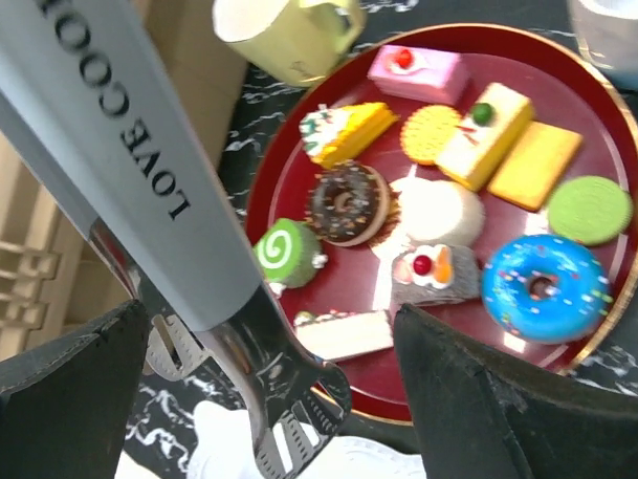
From this vantage point, how far off is the dark red tray at pixel x=514, y=58? Answer in inches. Tell me briefly. -> Roughly 12.9 inches.
Say how far the green roll at pixel x=289, y=246 is from the chocolate donut at pixel x=348, y=207. Answer in inches. Tell me briefly. -> The distance is about 2.3 inches.
Which is nearer to the camera, would you say: the cream-yellow mug at pixel x=292, y=36 or the blue donut at pixel x=545, y=282? Tell me briefly. -> Going with the blue donut.
